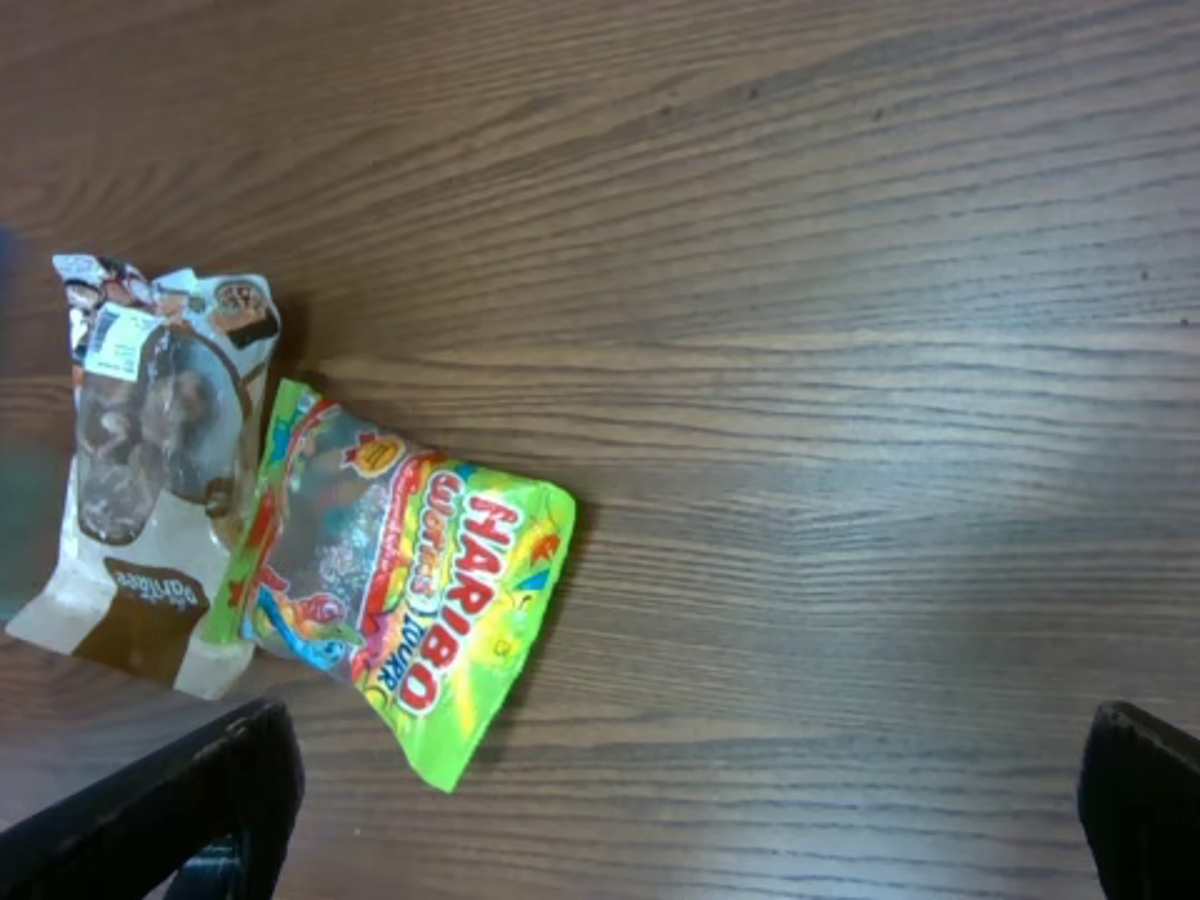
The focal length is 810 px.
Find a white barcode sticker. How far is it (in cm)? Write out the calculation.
Pixel: (123, 326)
Opposite edges: (110, 376), (133, 307)
Apparent size = √((133 − 110)² + (376 − 307)²) = 73 px
True size ≈ 3.9 cm
Distance = focal length × true size ÷ apparent size = 810 × 3.9 ÷ 73 = 43.3 cm
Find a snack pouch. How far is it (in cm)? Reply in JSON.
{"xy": [401, 553], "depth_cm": 37.5}
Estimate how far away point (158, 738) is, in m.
0.468
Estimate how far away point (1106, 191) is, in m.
0.299
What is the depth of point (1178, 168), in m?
0.290
